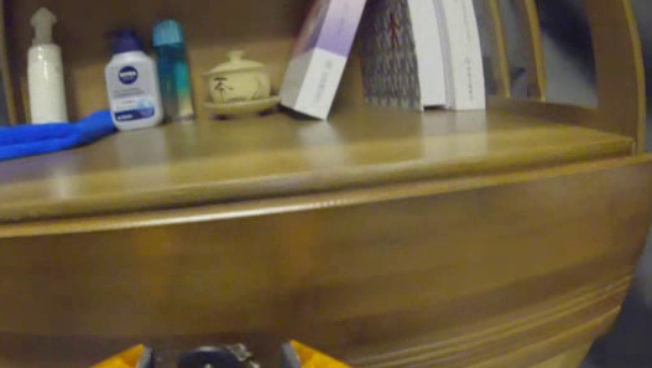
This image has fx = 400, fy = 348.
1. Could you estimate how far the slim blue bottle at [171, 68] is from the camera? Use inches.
Approximately 16.3 in
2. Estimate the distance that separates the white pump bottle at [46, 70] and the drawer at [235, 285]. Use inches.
Approximately 16.1 in
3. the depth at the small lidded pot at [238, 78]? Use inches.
Approximately 15.3 in
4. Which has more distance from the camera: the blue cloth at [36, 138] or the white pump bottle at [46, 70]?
The white pump bottle
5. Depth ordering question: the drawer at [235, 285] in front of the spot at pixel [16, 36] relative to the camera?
Yep
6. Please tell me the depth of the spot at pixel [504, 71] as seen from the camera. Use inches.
Approximately 12.4 in
